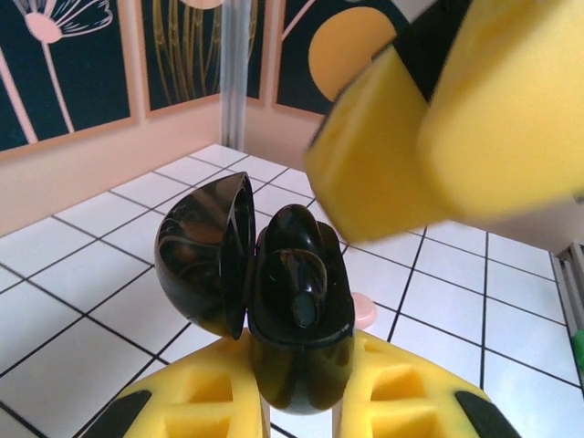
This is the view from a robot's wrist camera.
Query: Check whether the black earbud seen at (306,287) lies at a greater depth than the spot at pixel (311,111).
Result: nope
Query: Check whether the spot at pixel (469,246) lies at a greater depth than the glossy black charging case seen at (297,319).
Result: yep
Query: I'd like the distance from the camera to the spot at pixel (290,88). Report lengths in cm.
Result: The spot at pixel (290,88) sits about 76.8 centimeters away.
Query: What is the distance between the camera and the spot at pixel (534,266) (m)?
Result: Close to 0.566 meters.
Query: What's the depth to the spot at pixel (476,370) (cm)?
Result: Estimated at 38.5 centimeters.
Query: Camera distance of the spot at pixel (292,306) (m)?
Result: Somewhere near 0.061 meters.
